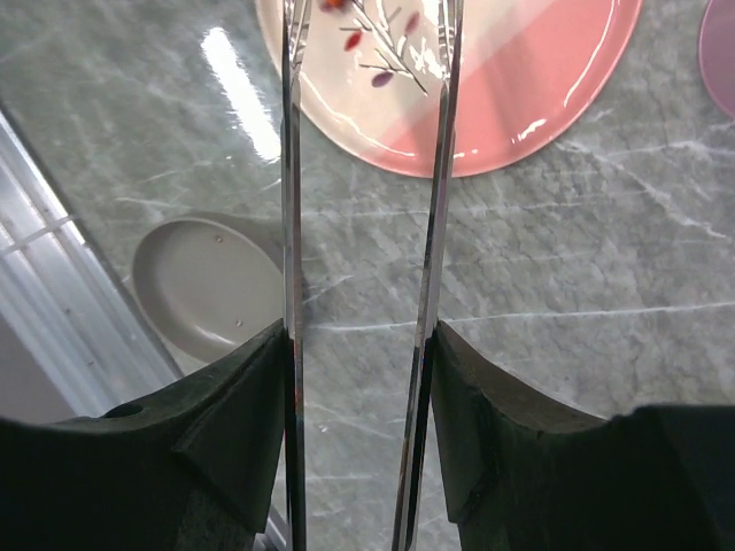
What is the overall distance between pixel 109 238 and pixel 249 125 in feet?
0.417

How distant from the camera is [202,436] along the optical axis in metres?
0.072

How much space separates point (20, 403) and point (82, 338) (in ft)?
0.278

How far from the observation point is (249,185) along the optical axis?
0.292 meters

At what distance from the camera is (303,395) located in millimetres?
327

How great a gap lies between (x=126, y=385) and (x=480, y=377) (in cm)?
32.9

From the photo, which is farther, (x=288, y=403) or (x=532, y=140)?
(x=532, y=140)

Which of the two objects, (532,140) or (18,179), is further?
(18,179)

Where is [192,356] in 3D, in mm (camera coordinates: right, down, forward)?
(-126, 57, 309)

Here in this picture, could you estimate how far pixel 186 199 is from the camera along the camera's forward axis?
297 mm

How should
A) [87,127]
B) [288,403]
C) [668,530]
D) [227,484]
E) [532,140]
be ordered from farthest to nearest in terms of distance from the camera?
[87,127] > [532,140] > [288,403] > [227,484] > [668,530]

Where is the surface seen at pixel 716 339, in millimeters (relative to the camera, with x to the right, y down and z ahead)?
(232, 45, 305)

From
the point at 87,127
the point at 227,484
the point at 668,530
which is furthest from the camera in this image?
the point at 87,127

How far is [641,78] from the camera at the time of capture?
262 millimetres

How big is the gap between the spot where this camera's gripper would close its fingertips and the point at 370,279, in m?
0.157

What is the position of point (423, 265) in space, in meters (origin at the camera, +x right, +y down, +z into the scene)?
(0.031, -0.005, 0.301)

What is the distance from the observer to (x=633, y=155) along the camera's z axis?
0.274 metres

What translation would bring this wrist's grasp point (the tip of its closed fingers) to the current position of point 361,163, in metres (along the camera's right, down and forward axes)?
(-0.004, -0.087, 0.135)

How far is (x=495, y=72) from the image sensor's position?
258 mm

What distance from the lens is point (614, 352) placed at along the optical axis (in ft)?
1.021

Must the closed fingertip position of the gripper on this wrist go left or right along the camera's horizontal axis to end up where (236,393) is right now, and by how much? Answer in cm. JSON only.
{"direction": "left", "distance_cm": 2.2}

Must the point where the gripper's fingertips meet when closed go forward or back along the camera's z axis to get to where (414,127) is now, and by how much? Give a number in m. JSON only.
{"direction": "forward", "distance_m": 0.120}

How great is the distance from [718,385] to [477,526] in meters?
0.326

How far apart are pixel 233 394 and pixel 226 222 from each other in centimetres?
18.9

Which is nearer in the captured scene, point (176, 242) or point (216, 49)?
point (216, 49)

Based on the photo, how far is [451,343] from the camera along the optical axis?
0.387 feet
